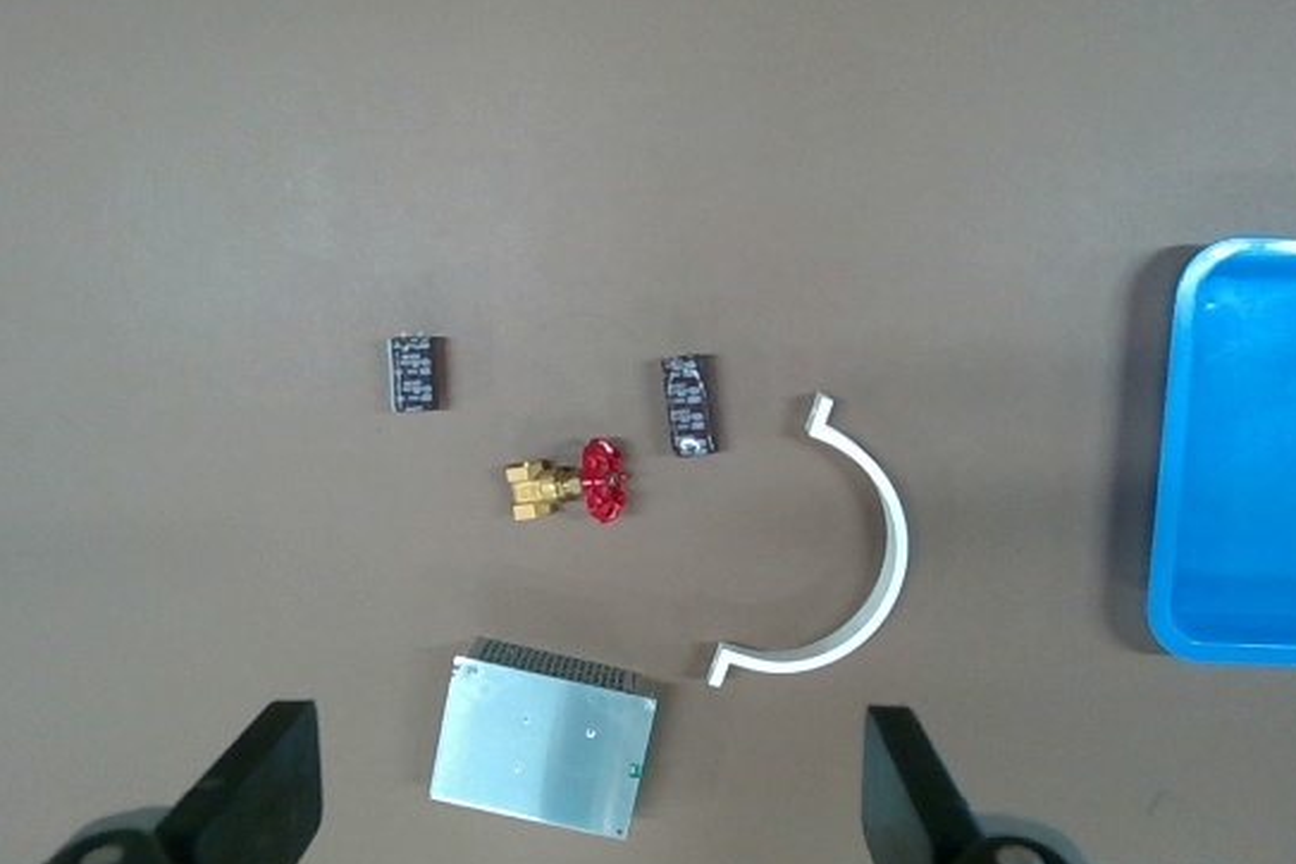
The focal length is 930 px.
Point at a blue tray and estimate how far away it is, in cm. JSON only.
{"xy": [1280, 492], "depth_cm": 58.9}
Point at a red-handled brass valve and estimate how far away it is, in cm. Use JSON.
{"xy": [538, 485], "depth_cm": 57.7}
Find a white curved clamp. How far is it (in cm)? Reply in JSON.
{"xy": [850, 636], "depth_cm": 58.3}
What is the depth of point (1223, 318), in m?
0.58
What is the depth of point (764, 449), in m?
0.59
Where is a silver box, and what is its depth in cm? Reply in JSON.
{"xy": [542, 731], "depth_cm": 57.9}
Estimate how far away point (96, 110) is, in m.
0.58
